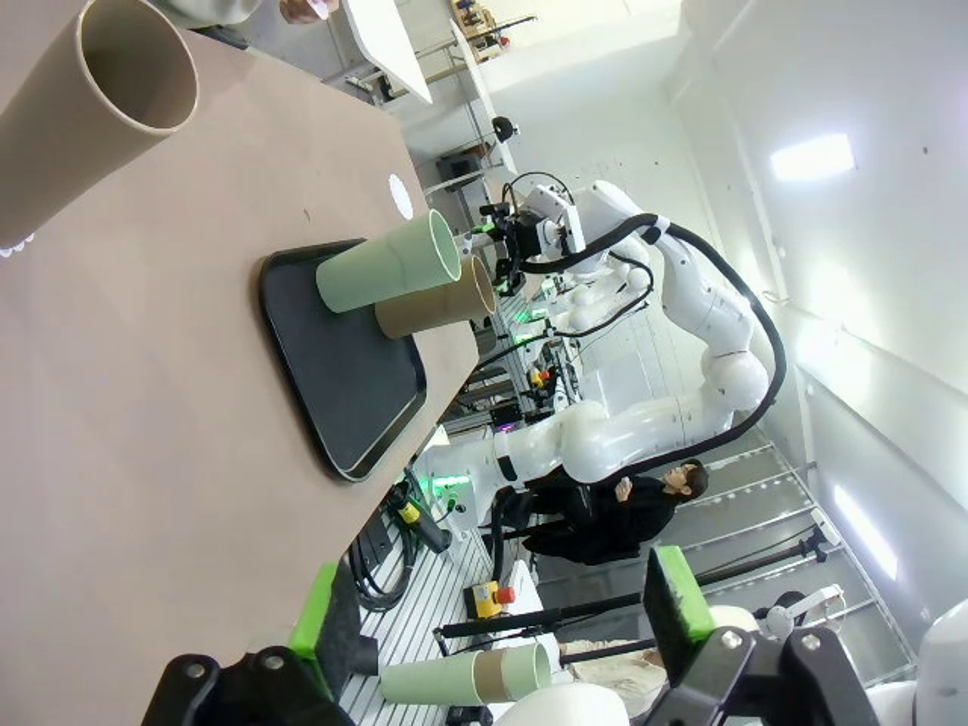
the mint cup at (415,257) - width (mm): 71
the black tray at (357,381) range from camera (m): 0.664
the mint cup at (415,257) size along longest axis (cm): 17.1
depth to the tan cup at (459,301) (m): 0.720
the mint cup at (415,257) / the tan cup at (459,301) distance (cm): 14.7
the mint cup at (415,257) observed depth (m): 0.583
